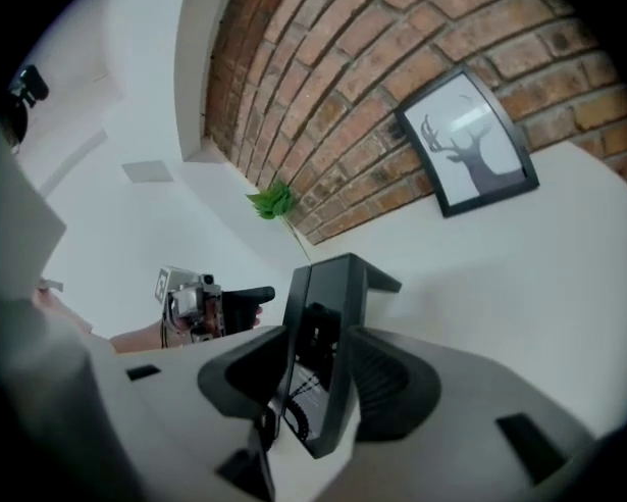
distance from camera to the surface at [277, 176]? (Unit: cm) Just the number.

48.6

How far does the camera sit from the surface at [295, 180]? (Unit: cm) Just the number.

45.8

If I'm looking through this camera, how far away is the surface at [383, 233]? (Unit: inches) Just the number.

13.8

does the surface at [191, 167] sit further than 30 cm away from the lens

yes

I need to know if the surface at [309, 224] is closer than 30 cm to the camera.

no

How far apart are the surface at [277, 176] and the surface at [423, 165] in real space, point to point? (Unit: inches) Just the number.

17.1

